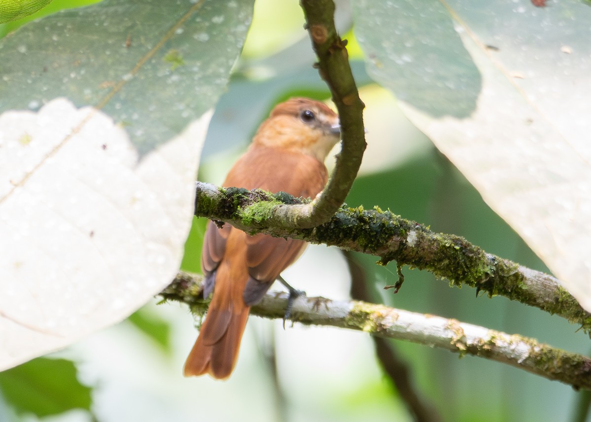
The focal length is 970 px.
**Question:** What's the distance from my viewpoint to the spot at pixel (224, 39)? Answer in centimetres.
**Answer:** around 28.5cm

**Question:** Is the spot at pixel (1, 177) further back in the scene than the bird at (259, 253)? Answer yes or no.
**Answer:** no

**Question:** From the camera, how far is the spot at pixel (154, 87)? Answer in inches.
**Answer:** around 11.2in

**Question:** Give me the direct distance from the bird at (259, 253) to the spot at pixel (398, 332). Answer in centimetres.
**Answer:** around 13.3cm

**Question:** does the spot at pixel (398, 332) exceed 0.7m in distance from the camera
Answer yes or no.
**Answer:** no

